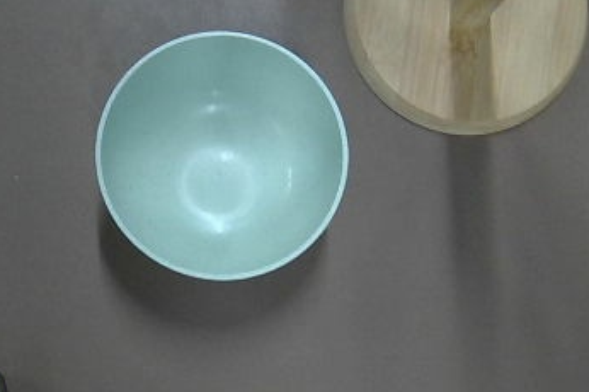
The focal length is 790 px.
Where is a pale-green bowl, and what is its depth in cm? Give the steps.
Location: (222, 149)
Endpoints: (133, 67), (310, 244)
Size in pixels = sqrt((310 - 133)^2 + (244 - 67)^2) = 250 px
True size: about 13.3 cm
Distance from the camera = focal length * true size / size in pixels = 790 * 13.3 / 250 = 42.0 cm
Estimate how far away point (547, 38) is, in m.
0.475
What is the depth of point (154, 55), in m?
0.418
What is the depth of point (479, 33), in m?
0.473
